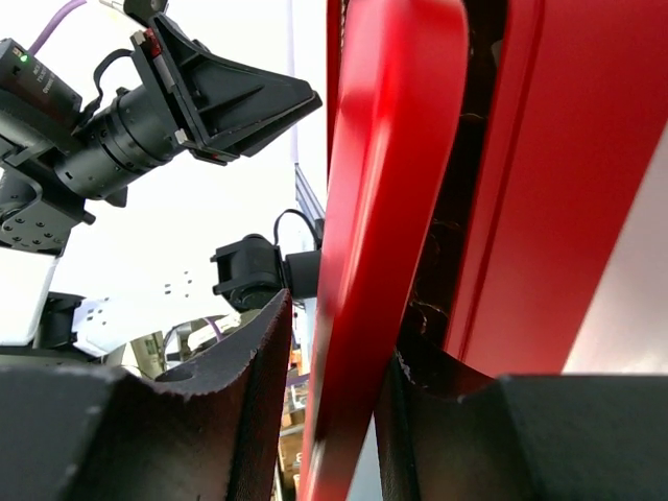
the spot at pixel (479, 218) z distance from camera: 4.7 inches
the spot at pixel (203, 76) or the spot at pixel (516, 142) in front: the spot at pixel (516, 142)
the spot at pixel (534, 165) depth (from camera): 4.5 inches
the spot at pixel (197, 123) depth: 11.2 inches
